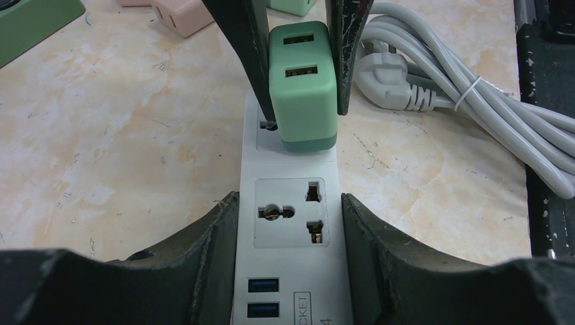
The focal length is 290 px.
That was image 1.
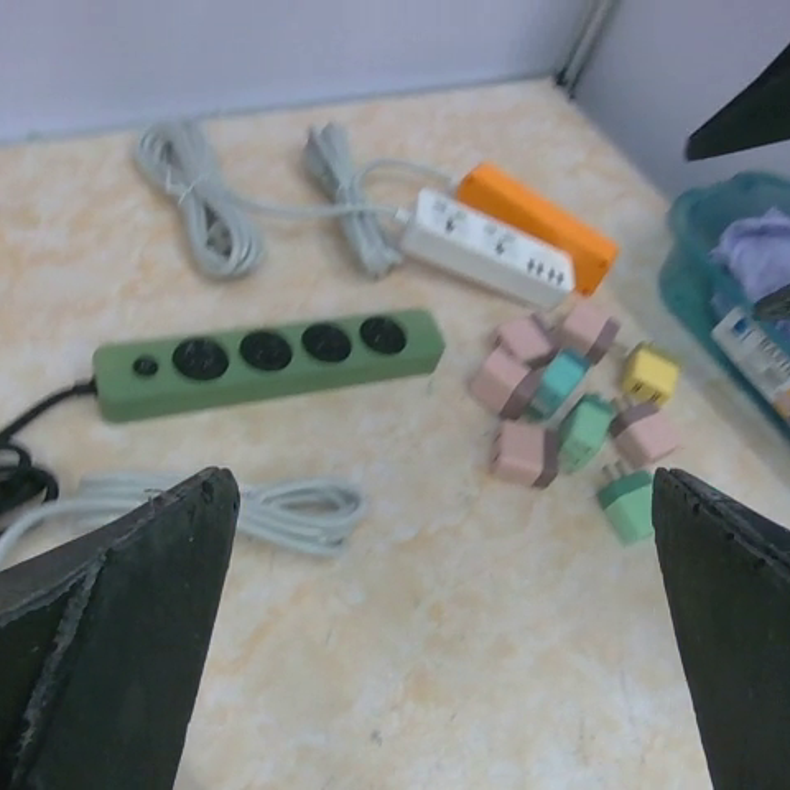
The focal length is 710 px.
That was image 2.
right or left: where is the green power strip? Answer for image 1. left
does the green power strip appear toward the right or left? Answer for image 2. left
